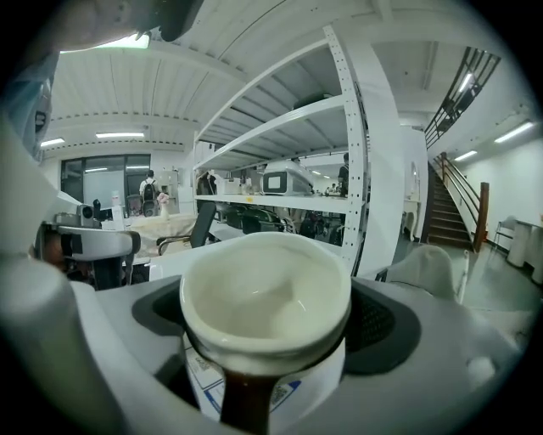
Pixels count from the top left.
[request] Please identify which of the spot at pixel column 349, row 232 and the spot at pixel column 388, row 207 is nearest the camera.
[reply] The spot at pixel column 349, row 232
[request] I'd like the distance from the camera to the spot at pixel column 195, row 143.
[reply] Approx. 162.1 cm
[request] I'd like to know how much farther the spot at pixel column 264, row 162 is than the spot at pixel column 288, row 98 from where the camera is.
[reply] Approx. 64.4 cm
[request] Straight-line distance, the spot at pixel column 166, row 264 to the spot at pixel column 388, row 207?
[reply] Approx. 102.7 cm
